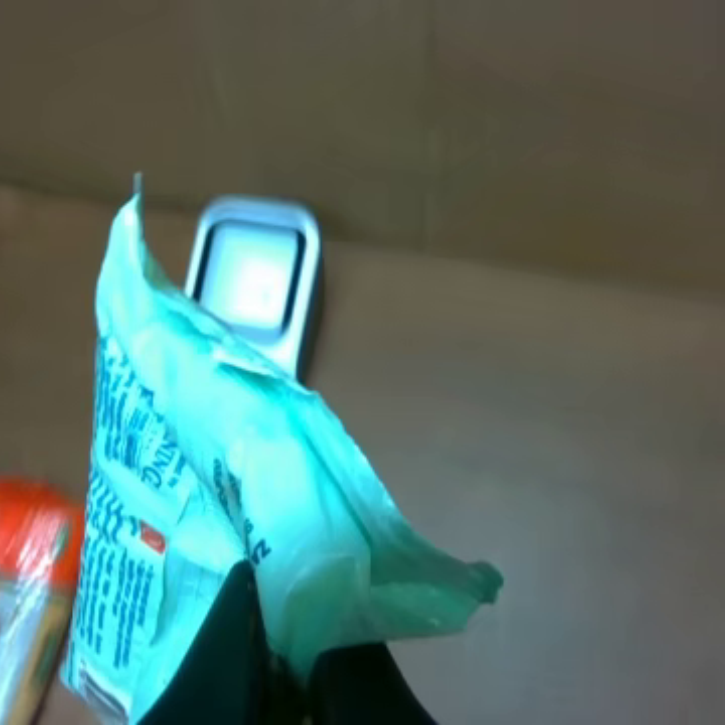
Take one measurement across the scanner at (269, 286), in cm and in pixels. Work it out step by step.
Actual size ≈ 9.3 cm
Endpoints: (189, 272), (319, 296)
Size in pixels = √((319 - 189)² + (296 - 272)²) = 132 px
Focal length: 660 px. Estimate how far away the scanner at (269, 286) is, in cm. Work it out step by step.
Depth = focal length × actual size / size in pixels = 660 × 9.3 / 132 = 46.5 cm
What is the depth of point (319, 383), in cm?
48.4
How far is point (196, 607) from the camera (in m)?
0.108
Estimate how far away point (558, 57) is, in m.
0.350
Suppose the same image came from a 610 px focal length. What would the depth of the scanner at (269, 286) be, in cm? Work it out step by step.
Depth = focal length × actual size / size in pixels = 610 × 9.3 / 132 = 43.0 cm
